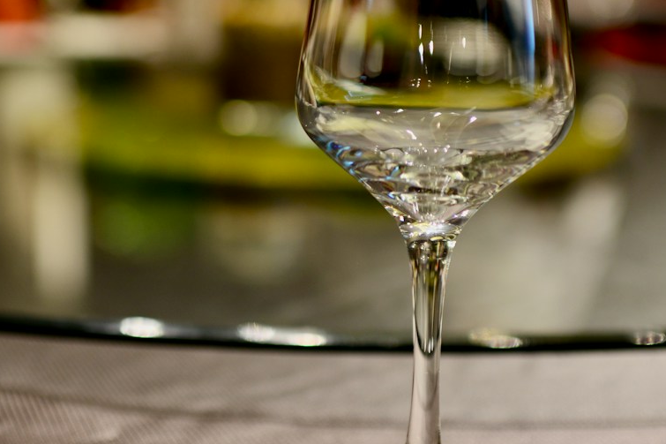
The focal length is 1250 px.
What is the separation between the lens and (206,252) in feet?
4.15

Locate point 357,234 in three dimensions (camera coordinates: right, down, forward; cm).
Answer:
(3, 1, 143)

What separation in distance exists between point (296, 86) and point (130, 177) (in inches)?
42.8

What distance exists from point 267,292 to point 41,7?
10.7ft

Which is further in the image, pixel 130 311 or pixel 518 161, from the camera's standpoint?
pixel 130 311

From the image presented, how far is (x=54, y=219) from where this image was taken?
137 centimetres

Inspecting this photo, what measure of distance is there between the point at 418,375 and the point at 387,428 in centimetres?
18

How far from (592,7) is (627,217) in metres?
1.56

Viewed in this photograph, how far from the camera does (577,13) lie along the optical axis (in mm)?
3295

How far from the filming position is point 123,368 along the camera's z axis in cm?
85

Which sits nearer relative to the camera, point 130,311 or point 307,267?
point 130,311

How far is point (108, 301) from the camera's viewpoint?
1.04m

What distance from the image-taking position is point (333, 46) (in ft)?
1.91

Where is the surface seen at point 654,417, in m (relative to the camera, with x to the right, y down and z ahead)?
(0.20, 0.12, 0.80)

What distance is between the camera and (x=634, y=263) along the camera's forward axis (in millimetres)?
1270

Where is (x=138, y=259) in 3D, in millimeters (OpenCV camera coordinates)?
(-188, 36, 1209)

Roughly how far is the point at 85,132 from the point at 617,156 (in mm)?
786

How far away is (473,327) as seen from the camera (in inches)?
40.0

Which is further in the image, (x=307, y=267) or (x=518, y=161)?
(x=307, y=267)

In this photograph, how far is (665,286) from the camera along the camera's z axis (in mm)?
1171

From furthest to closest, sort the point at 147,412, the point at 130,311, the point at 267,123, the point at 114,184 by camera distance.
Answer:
the point at 267,123 > the point at 114,184 > the point at 130,311 > the point at 147,412

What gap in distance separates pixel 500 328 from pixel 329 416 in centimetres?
27

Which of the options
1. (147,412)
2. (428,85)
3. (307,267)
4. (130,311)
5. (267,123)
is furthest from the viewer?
(267,123)
